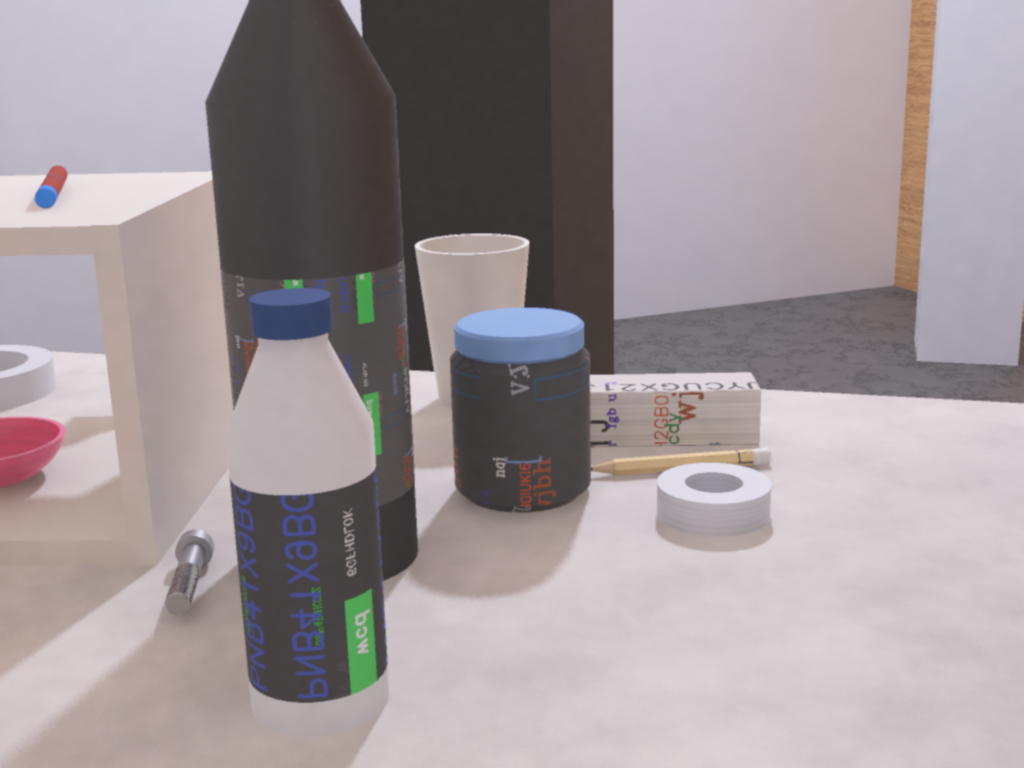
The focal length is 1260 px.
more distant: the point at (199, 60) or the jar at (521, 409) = point at (199, 60)
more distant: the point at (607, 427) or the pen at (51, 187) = point at (607, 427)
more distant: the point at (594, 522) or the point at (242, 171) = point at (594, 522)
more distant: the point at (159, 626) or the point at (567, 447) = point at (567, 447)
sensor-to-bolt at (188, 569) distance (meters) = 0.61
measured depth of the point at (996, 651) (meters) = 0.54
